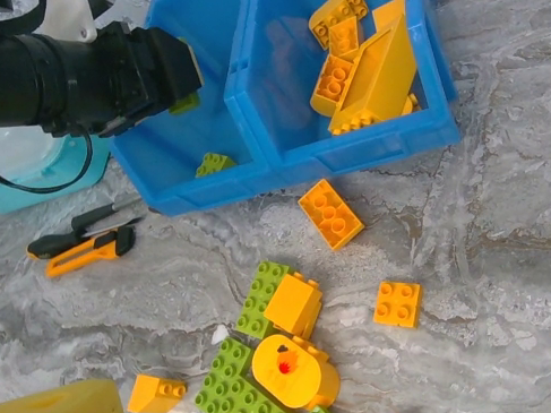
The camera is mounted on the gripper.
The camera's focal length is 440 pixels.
- lens-to-green brick at (x=252, y=324) distance: 36.3 cm
- breadth of the small orange square at (x=397, y=299): 3.1 cm
- the small orange square at (x=397, y=299)/the blue bin at (x=244, y=10) farther from lens: the blue bin
